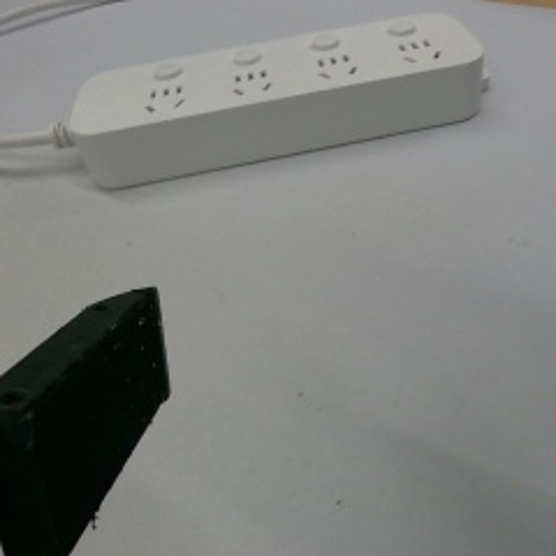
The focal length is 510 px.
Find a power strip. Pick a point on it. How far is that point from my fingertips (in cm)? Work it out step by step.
Where the fingertips would meet: at (381, 306), depth ~ 11.2 cm
Power strip: at (181, 116), depth ~ 22.6 cm
Ahead = object depth - fingertip depth = 22.6 - 11.2 = 11.4 cm
Right of the fingertips ~ -8.1 cm
Down from the fingertips ~ -7.9 cm
Straight-line distance = sqrt(ahead**2 + right**2 + down**2) = sqrt(11.4**2 + (-8.1)**2 + (-7.9)**2) = 16.1 cm
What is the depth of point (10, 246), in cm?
22.3
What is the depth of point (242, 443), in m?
0.149
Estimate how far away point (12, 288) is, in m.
0.204
